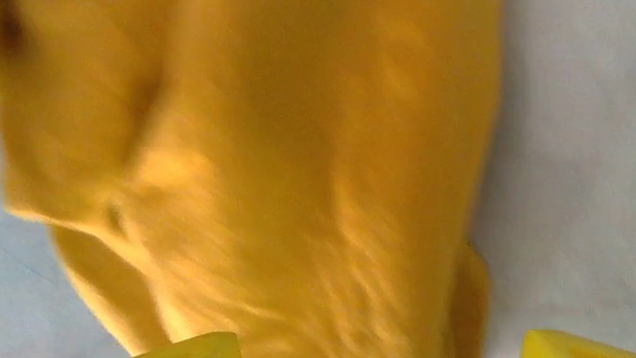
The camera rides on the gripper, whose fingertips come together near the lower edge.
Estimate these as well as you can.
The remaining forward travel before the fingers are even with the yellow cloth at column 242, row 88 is 31 mm.
